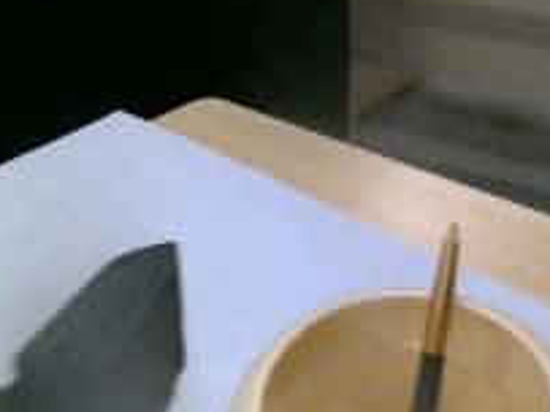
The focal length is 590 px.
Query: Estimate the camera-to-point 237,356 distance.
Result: 30.6 cm
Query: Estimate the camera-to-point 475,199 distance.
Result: 42.5 cm
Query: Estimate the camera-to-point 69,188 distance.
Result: 48.3 cm
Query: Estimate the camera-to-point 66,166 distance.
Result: 51.4 cm
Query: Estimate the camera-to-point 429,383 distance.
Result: 17.1 cm
